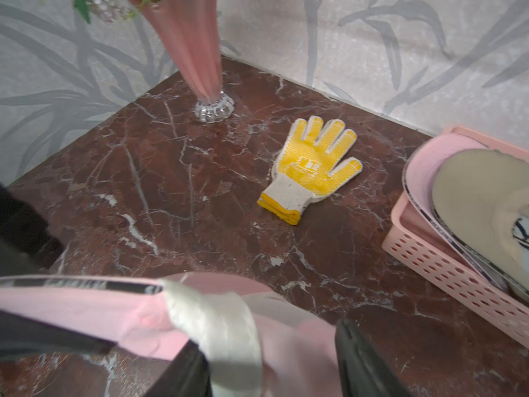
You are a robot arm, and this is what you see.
from the camera's view, the pink basket at (413, 243) is, relative to the yellow glove, on the right.
Sliding the yellow glove over to the pink basket at (413, 243) would move it in the image in this vertical direction: down.
